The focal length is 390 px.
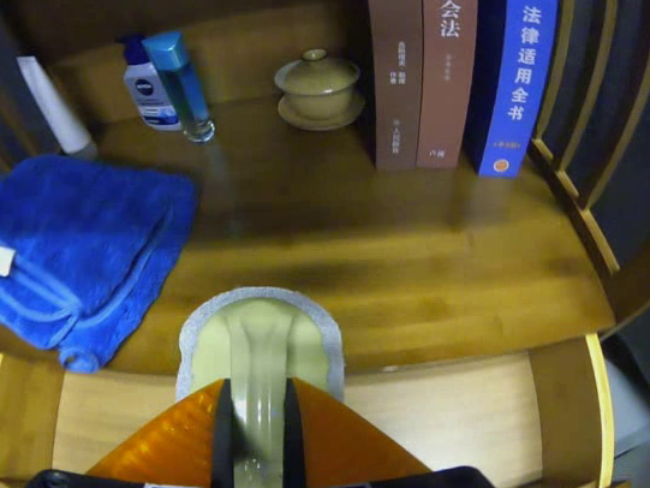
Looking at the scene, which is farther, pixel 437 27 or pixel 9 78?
pixel 9 78

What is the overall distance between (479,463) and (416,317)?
0.607ft

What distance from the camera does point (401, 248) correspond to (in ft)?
0.95

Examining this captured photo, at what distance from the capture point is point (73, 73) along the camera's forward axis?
355 mm

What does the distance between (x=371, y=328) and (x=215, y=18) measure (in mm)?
363

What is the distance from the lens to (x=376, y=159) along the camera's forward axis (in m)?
0.33

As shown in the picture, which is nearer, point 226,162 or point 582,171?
point 582,171

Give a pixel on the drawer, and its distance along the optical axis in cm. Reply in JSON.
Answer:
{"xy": [446, 420], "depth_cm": 30.3}

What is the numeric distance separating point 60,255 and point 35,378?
0.602 feet

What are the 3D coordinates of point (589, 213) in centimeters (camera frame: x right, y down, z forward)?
(21.7, -2.4, 26.6)

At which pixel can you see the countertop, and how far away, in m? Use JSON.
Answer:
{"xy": [395, 259], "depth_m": 0.283}

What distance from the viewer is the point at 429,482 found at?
6.8 cm

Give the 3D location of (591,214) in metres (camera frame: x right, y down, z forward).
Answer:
(0.219, -0.023, 0.265)

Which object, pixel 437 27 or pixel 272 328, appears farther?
pixel 437 27

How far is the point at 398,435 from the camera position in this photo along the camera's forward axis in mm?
300

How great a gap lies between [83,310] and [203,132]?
248mm

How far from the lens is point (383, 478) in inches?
2.99

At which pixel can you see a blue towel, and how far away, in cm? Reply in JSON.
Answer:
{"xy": [71, 251], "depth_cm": 23.3}

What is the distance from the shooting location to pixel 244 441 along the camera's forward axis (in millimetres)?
118

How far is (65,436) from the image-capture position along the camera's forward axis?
29.4cm
